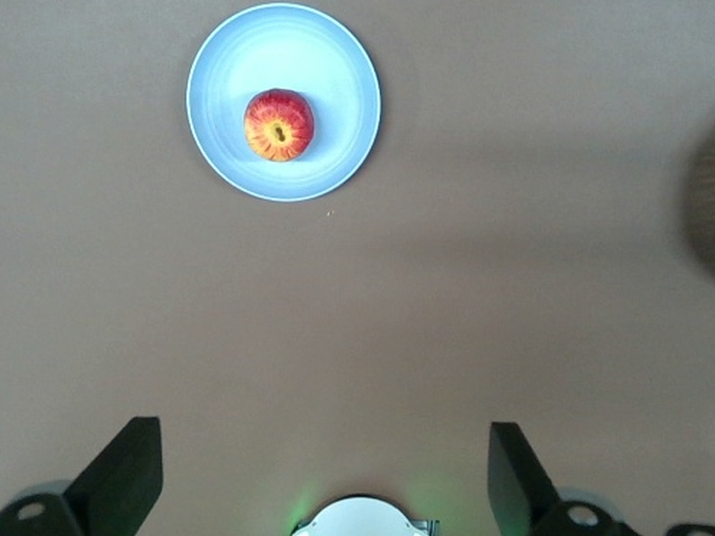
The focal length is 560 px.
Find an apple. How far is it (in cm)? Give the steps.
Pixel: (278, 115)
Edges: (278, 89), (278, 161)
Apparent size = 161 - 89 = 72 px
Real size: about 6.9 cm
Distance = focal length * real size / apparent size = 560 * 6.9 / 72 = 53.7 cm
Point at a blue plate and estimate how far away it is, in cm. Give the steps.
Pixel: (272, 45)
Edges: (214, 32), (352, 171)
Apparent size = sqrt((352 - 214)^2 + (171 - 32)^2) = 196 px
Real size: about 19.8 cm
Distance = focal length * real size / apparent size = 560 * 19.8 / 196 = 56.6 cm
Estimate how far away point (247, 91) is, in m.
0.587
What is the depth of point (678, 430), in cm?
71.5
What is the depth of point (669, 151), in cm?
61.0
